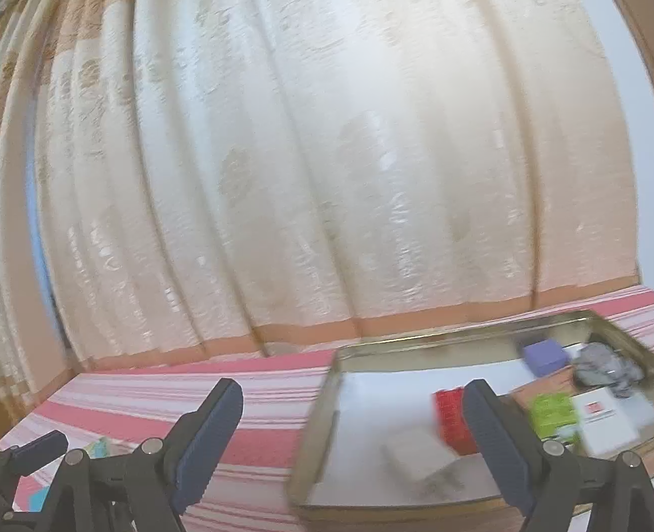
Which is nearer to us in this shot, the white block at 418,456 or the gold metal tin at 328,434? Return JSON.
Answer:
{"value": "white block"}
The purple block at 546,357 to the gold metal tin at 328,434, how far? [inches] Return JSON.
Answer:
{"value_in": 8.6}
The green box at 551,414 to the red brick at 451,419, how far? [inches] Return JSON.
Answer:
{"value_in": 3.1}
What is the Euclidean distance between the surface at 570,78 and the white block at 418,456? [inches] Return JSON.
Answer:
{"value_in": 20.3}
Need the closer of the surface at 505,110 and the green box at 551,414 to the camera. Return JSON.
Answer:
{"value": "green box at 551,414"}
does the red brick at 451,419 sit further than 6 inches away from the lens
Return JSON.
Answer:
{"value": true}
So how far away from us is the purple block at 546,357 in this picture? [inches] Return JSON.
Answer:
{"value_in": 9.2}
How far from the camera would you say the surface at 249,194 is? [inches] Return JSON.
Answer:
{"value_in": 16.0}
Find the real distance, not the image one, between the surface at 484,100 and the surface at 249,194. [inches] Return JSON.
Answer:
{"value_in": 13.4}
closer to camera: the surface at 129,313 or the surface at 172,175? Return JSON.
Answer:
{"value": "surface at 172,175"}
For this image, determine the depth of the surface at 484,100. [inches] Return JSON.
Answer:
{"value_in": 12.8}
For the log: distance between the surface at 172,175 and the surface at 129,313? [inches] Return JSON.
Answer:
{"value_in": 10.3}
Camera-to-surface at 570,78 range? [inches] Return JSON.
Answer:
{"value_in": 11.1}
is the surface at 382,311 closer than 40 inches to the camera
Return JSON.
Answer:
{"value": true}
